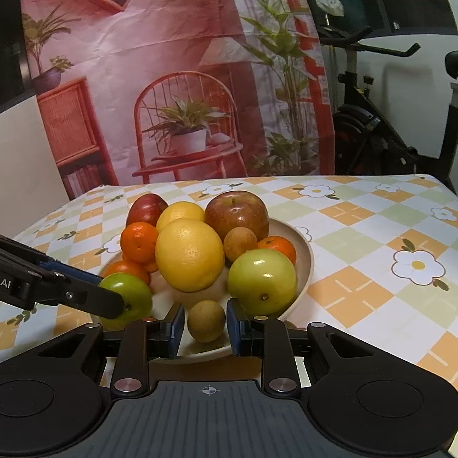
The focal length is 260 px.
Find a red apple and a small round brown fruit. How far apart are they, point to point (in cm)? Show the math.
Red apple: at (234, 209), depth ≈ 22.7 cm
Small round brown fruit: at (240, 239), depth ≈ 19.9 cm
Difference in the image plane ≈ 2.7 cm
Depth difference = 22.7 - 19.9 = 2.8 cm
Straight-line distance = sqrt(difference in the image plane^2 + depth difference^2) = sqrt(2.7^2 + 2.8^2) = 3.9 cm
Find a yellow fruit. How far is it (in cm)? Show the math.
Pixel: (189, 252)
Edges: (183, 218), (196, 291)
Apparent span = sqrt((196 - 183)^2 + (291 - 218)^2) = 74 px
Actual span ≈ 5.8 cm
Depth = focal length * actual span / apparent span = 260 * 5.8 / 74 = 20.4 cm
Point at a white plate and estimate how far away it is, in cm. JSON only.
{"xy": [279, 228], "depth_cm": 24.7}
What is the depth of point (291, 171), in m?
1.136
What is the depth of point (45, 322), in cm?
23.3
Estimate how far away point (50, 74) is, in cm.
68.3
